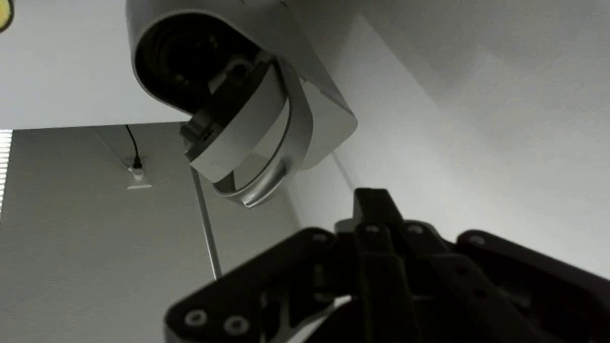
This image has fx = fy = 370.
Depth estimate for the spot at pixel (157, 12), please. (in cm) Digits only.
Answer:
31.7
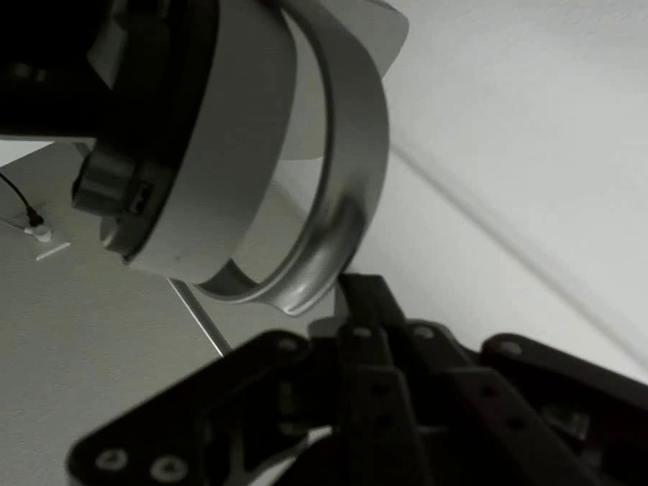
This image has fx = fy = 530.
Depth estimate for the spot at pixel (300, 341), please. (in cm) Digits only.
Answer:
12.2
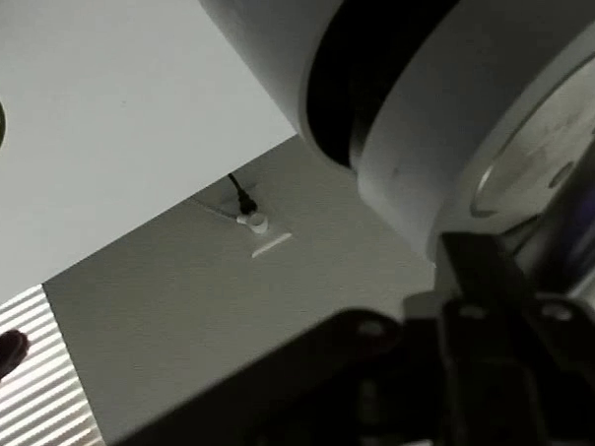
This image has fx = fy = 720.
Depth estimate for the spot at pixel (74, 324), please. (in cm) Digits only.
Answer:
113.9
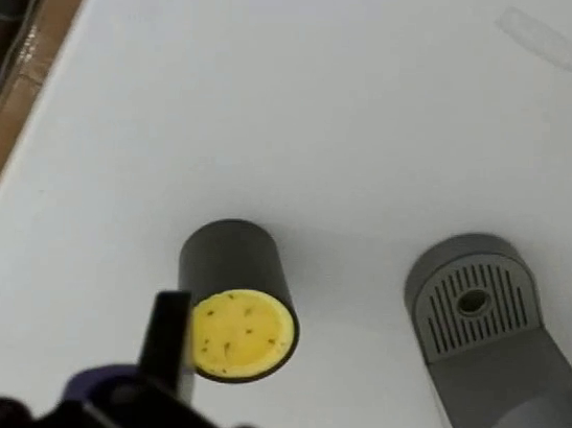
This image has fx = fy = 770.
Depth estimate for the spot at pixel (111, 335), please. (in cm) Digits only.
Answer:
67.5
